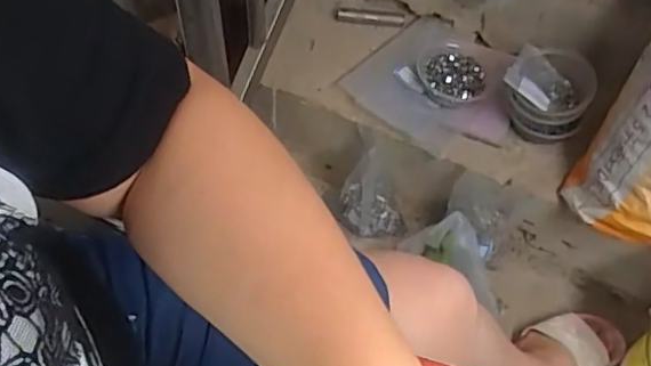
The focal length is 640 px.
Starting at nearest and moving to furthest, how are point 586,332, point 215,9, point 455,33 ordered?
point 215,9 < point 586,332 < point 455,33

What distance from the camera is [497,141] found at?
3.399 feet

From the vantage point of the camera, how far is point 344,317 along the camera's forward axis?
25.6cm

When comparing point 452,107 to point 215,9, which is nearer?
point 215,9

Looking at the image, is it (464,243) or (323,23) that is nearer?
(464,243)

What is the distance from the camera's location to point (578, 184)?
37.53 inches

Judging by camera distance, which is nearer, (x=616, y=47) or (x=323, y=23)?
(x=616, y=47)

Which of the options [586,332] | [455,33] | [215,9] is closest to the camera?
[215,9]

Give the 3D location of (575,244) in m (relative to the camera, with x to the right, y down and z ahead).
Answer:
(0.402, 0.099, 1.039)

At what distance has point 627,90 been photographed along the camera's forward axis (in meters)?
0.91

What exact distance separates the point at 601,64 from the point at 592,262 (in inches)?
12.91

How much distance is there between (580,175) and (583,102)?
0.11 meters

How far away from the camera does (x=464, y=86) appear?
1.04 meters

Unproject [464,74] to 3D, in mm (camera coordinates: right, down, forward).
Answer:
(226, -177, 1049)

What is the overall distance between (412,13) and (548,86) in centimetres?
28.2

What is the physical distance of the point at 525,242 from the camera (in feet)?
3.58

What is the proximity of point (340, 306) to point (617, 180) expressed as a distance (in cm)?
72.0

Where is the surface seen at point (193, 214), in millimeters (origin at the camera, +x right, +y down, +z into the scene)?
(-60, 14, 289)

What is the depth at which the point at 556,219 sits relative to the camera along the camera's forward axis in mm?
995

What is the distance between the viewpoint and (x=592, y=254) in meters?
1.04

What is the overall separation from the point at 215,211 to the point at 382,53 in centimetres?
86.3

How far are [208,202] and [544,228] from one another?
85.8 cm

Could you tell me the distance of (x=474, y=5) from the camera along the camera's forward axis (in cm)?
106.6
